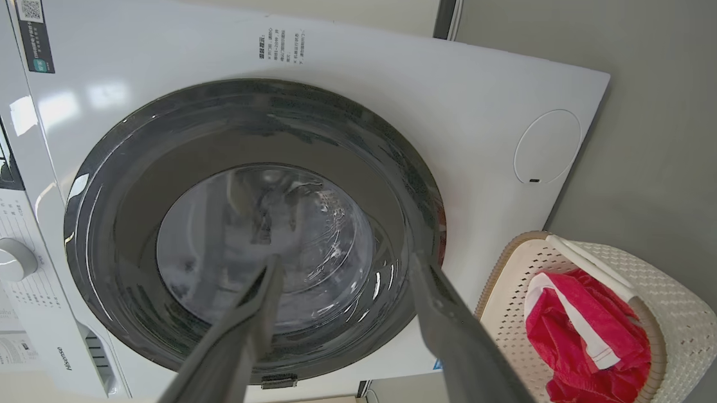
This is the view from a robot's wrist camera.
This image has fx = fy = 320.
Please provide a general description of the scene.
The image, which appears rotated, shows a white front-loading washing machine with a large, dark-rimmed round door. A light-coloured perforated basket containing red and white fabric stands near it on a grey surface. Two blurred gripper fingers extend into view from the bottom edge.

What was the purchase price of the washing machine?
The photo cannot show this.

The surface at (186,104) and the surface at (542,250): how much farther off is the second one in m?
Just about 0.130 m.

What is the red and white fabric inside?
The red and white fabric is inside a light-coloured perforated basket.

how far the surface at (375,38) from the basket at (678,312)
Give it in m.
That's roughly 0.414 m.

